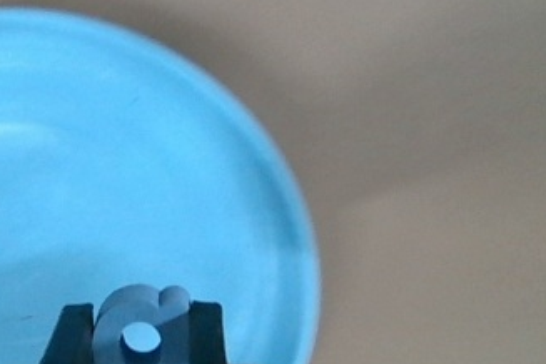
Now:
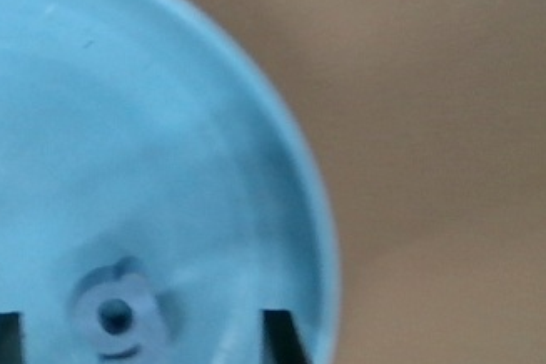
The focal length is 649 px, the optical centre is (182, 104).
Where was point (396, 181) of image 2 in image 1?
[371, 210]
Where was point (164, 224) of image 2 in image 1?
[185, 238]
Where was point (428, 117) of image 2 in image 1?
[397, 161]
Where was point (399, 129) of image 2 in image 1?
[374, 169]
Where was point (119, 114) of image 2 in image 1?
[153, 152]
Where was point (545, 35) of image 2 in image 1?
[493, 99]
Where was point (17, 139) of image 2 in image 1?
[75, 169]
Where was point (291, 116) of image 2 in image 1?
[287, 156]
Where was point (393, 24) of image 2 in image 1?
[370, 88]
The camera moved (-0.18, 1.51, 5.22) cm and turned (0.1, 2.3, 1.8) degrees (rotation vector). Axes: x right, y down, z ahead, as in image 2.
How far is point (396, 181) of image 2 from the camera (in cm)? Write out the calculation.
Same point in image 1: (371, 210)
Lens distortion: small
Without the rotation = (371, 210) rotated by (-0.1, -2.3, -1.8) degrees = (346, 204)
Shift in x = 346 - 396 = -50 px
Pixels from centre = 346 - 182 = 164 px
Depth = (focal length · move right - pixels from centre · move ahead) / shift = (649 · (-0.18) - 164 · 5.22) / (-50) = (-116.82 - 856.08) / (-50) = -972.9 / (-50) = 19.5 cm
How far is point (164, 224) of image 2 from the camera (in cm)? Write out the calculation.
Same point in image 1: (185, 238)
Lens distortion: small
Without the rotation = (185, 238) rotated by (-0.1, -2.3, -1.8) degrees = (163, 239)
Shift in y = 239 - 224 = 15 px
Pixels from centre = 239 - 104 = 135 px
Depth = (focal length · move down - pixels from centre · move ahead) / shift = (649 · 1.51 - 135 · 5.22) / 15 = (979.99 - 704.7) / 15 = 275.29 / 15 = 18.4 cm
